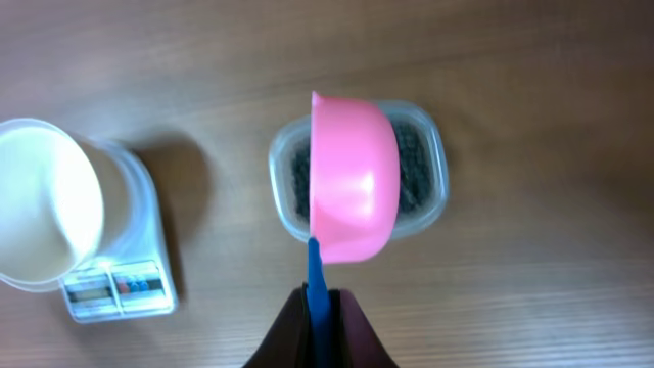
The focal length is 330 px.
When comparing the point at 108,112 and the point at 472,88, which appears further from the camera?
the point at 108,112

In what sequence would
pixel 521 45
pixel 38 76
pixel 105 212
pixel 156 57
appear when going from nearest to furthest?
pixel 105 212
pixel 521 45
pixel 156 57
pixel 38 76

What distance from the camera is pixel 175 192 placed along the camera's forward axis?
41.6cm

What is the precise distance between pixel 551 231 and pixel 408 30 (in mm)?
265

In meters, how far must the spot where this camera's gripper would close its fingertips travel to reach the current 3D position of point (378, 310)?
0.312

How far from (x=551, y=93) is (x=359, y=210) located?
1.113ft

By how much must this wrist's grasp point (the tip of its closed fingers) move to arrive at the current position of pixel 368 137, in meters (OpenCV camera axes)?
(0.015, -0.050, 0.016)

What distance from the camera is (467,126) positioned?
0.356 meters

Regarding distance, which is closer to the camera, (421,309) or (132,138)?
(421,309)

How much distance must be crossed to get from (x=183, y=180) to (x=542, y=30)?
0.438m

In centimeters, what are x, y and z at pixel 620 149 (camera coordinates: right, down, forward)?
(30.2, -3.4, 33.3)

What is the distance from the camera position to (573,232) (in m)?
0.343

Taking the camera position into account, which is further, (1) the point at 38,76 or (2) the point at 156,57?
(1) the point at 38,76

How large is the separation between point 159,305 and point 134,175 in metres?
0.163

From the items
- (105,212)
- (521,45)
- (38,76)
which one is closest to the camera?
(105,212)

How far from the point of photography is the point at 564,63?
33.9 centimetres

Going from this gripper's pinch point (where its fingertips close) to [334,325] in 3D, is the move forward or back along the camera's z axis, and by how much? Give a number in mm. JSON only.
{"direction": "back", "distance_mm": 20}

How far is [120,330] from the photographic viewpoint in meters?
0.438

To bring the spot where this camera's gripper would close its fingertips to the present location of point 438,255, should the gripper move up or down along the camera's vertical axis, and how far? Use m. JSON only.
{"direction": "down", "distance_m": 0.045}

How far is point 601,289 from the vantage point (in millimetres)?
340

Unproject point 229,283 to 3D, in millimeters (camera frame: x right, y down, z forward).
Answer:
(-117, 124, 409)

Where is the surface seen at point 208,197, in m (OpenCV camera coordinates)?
(-0.142, 0.018, 0.409)

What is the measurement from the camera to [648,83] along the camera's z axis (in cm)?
32.7

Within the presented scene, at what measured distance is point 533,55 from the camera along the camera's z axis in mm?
343

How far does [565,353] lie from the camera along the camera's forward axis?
348 millimetres

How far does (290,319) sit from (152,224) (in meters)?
0.383

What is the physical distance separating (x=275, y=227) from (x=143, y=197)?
0.162m
